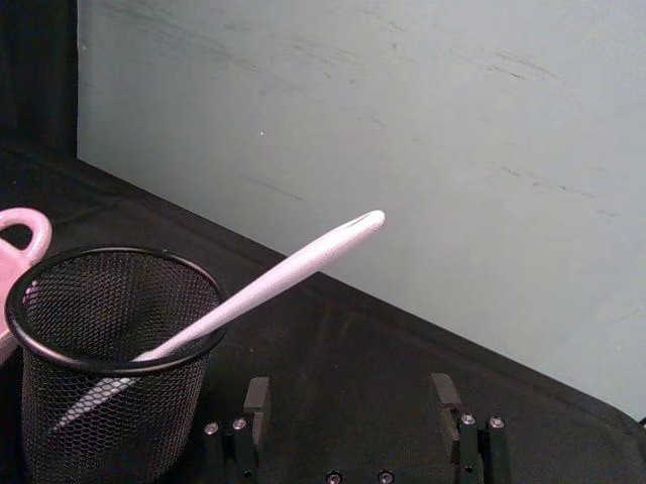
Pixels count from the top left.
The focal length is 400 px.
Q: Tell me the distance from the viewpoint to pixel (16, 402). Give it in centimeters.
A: Roughly 23.7 centimeters from the viewpoint.
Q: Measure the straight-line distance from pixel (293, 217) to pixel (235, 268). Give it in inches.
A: I get 15.2 inches.
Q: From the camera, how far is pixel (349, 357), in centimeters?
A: Maybe 34.5 centimeters.
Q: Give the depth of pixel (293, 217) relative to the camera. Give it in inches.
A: I'd estimate 30.4 inches.
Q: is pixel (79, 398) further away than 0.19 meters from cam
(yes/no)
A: No
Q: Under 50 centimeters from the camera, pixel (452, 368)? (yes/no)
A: Yes
